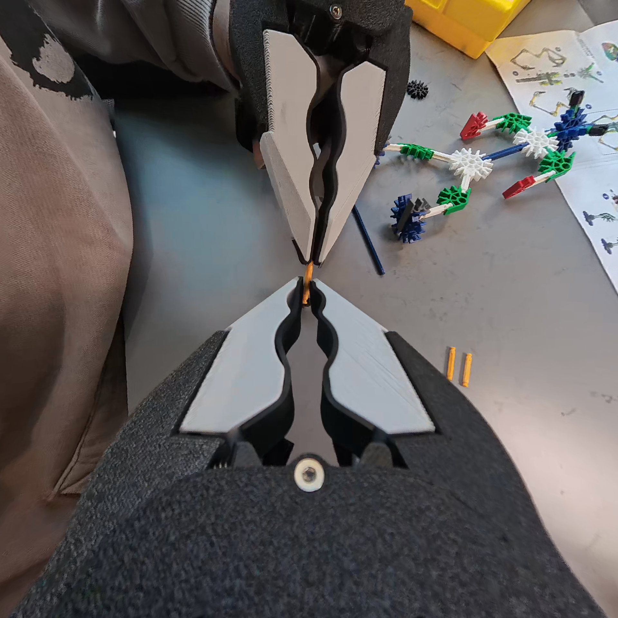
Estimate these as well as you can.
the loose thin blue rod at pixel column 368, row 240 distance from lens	22.2 cm.
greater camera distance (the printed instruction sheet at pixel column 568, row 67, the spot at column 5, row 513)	The printed instruction sheet at pixel column 568, row 67.
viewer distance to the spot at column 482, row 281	22.4 cm.
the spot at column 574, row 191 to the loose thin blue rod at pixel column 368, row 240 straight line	22.4 cm.
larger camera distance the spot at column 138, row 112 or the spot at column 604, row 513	The spot at column 138, row 112.
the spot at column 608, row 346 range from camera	21.6 cm.
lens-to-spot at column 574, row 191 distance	25.8 cm.
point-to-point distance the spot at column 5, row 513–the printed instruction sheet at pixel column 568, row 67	65.0 cm.
